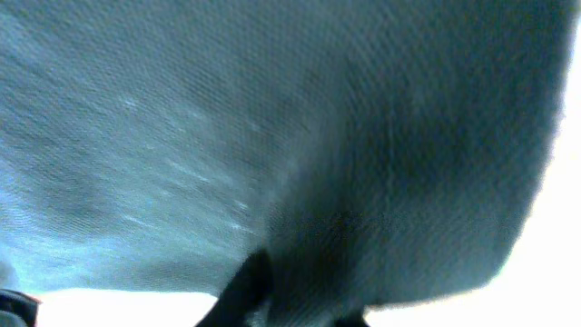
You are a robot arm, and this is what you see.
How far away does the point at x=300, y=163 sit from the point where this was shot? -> 3.2 in
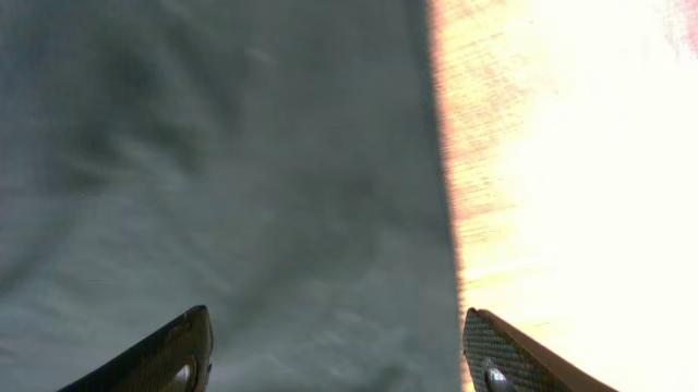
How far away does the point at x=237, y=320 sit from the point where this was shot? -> 6.8 in
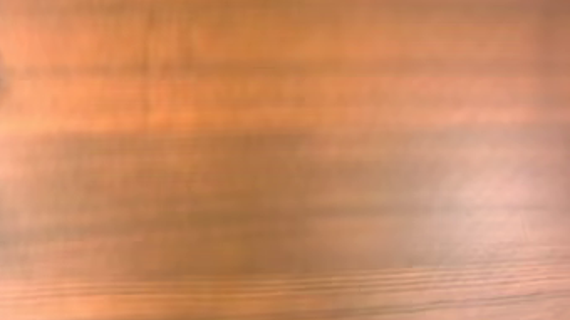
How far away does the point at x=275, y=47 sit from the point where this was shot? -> 18.7 in
